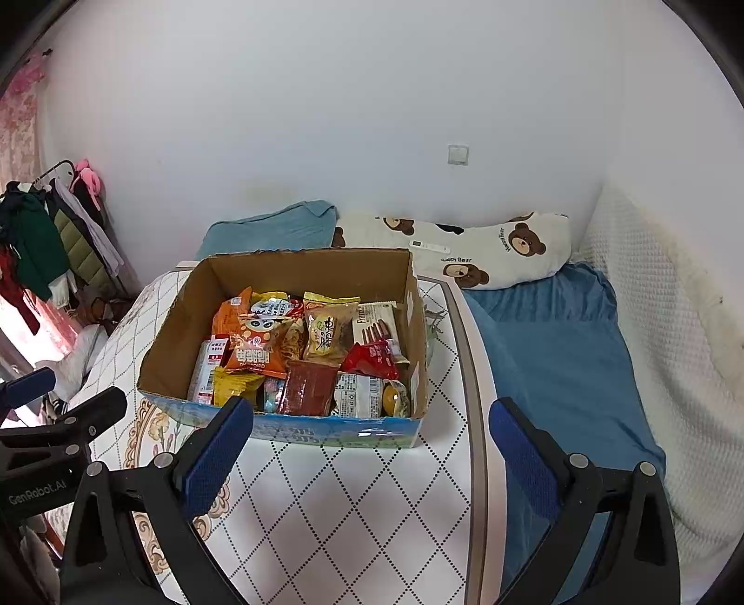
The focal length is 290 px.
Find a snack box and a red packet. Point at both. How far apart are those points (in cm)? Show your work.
Snack box: pixel (370, 274), depth ≈ 44.2 cm
Red packet: pixel (370, 360), depth ≈ 34.2 cm
Gap in the image plane ≈ 11.7 cm
Depth gap = 44.2 - 34.2 = 10.0 cm
Total distance = sqrt(gap in the image plane^2 + depth gap^2) = sqrt(11.7^2 + 10.0^2) = 15.4 cm
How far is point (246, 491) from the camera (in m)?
0.286
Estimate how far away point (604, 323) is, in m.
0.835
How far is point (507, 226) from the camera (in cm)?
107.5
